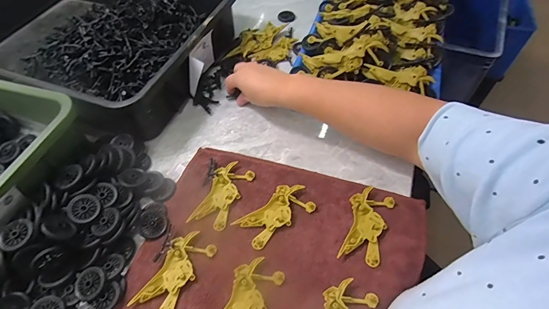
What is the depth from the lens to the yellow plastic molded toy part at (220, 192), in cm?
45.4
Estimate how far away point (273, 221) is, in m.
0.426
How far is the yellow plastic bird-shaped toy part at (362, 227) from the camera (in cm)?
41.5
